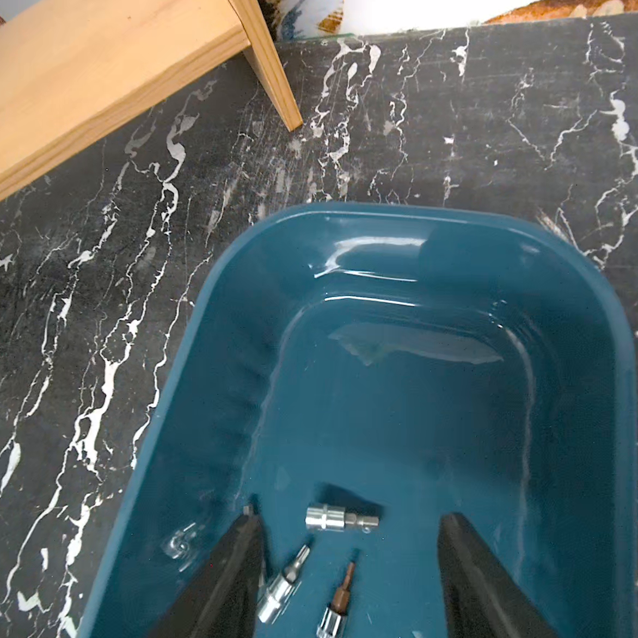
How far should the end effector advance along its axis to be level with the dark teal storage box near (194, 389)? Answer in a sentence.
The dark teal storage box lies ahead of the gripper tips, along the gripper axis, by 7.0 cm.

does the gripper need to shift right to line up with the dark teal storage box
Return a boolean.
False

